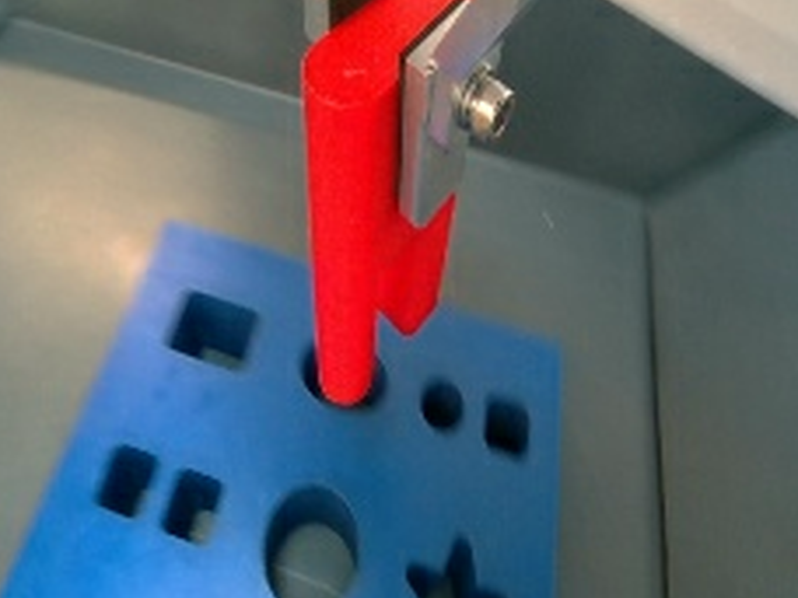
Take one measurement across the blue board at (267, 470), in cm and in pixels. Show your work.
Real size ≈ 23.5 cm
Endpoints: (57, 470), (558, 470)
Size in pixels = 558 - 57 = 501 px
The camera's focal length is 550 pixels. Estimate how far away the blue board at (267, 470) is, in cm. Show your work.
Distance = focal length * real size / size in pixels = 550 * 23.5 / 501 = 25.8 cm
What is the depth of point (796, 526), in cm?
25.3
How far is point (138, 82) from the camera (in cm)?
43.2
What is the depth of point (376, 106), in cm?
12.0
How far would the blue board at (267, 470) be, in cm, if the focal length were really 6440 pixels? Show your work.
Distance = focal length * real size / size in pixels = 6440 * 23.5 / 501 = 302.1 cm
